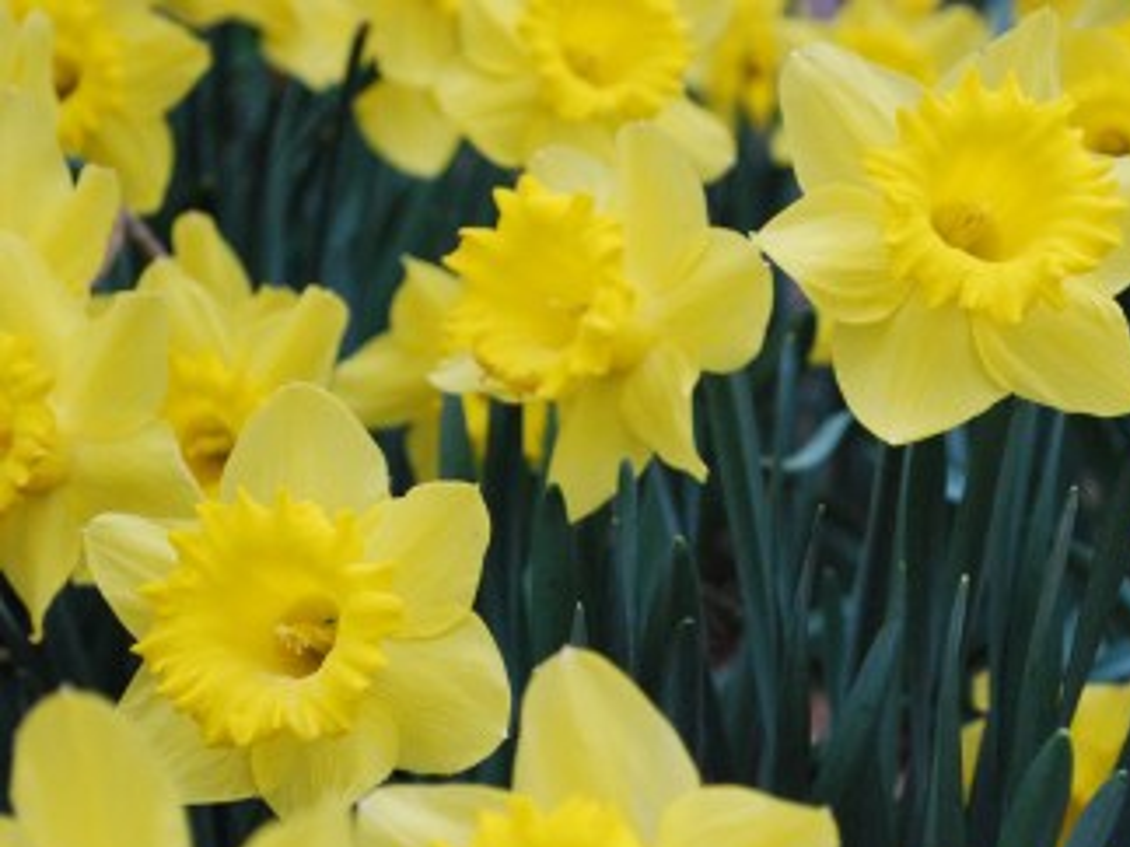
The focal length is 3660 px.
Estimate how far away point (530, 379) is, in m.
0.768
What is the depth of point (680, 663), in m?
0.761
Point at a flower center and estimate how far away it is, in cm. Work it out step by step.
Position in the image: (271, 621)
Opposite edges: (180, 708), (358, 533)
Size in pixels = √((358 − 180)² + (708 − 533)²) = 250 px
Actual size ≈ 4.8 cm
Distance = focal length × actual size ÷ size in pixels = 3660 × 4.8 ÷ 250 = 70.3 cm
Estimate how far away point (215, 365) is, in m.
0.830
